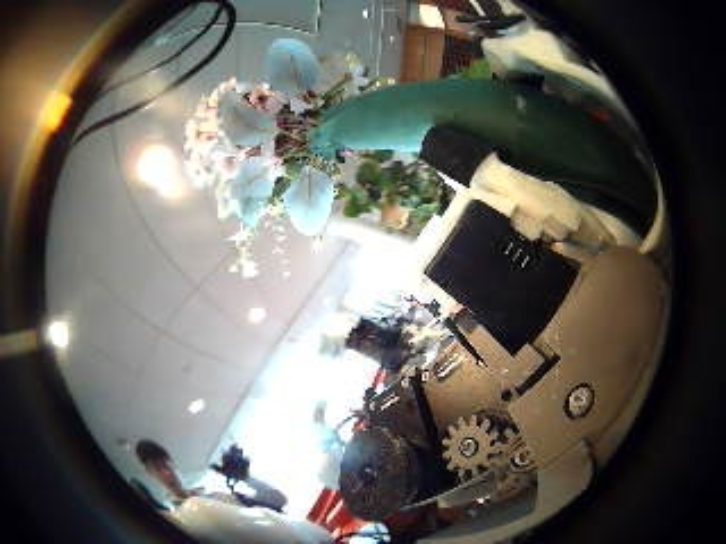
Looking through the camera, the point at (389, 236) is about 3.1 meters away.
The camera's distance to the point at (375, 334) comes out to 0.3 meters.
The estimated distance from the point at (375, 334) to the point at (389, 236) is 2.9 meters.
